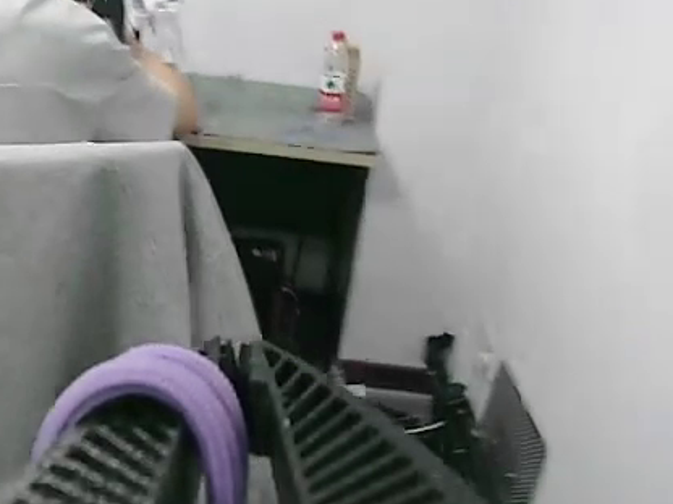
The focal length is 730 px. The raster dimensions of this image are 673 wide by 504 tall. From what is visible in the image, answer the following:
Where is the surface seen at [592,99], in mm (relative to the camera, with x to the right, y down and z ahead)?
(424, -255, 1242)

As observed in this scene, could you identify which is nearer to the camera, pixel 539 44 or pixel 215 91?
pixel 539 44

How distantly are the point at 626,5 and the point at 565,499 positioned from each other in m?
0.768

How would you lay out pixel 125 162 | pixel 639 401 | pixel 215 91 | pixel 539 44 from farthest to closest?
pixel 215 91
pixel 539 44
pixel 639 401
pixel 125 162

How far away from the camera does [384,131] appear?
5.876 feet

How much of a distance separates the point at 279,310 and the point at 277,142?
515mm

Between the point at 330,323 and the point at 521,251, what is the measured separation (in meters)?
0.705

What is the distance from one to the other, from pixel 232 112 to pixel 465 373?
0.832 m

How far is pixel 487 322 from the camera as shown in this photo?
5.214ft

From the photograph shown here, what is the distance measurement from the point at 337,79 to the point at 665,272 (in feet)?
3.521

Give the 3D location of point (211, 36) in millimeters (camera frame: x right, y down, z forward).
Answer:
(-336, -581, 1920)

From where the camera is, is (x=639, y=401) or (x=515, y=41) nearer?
(x=639, y=401)

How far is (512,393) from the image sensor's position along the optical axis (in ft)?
4.623

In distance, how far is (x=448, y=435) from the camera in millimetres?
1544

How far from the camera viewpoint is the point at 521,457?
1315mm

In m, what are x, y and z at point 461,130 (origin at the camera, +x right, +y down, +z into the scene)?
(0.294, -0.288, 1.733)

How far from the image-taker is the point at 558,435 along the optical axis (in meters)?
1.200

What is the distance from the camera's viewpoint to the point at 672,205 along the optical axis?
3.202ft

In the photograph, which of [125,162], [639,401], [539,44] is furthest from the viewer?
[539,44]

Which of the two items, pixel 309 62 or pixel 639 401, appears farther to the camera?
pixel 309 62

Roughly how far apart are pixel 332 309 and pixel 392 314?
0.172m

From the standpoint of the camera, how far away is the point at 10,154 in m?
0.607

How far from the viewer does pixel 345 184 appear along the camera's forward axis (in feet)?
6.134
